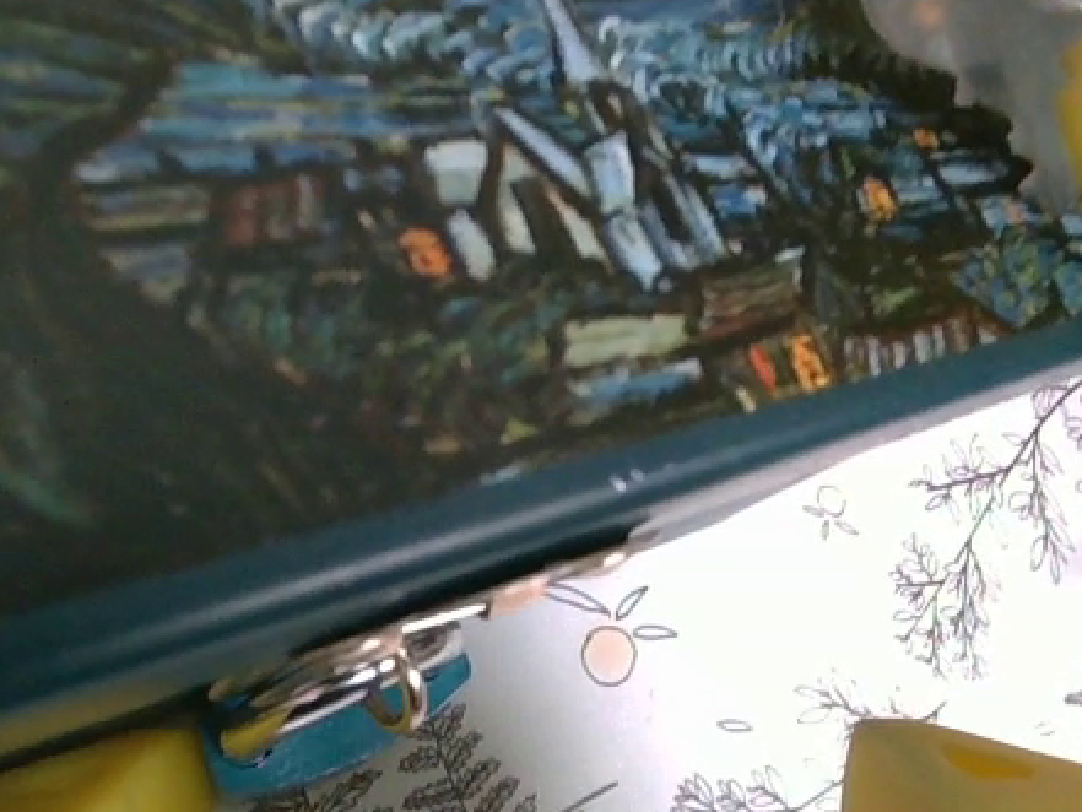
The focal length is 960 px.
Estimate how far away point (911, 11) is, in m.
0.063
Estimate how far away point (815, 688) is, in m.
0.141
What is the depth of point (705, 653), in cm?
13.5
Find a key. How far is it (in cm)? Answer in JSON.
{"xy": [992, 23], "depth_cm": 6.1}
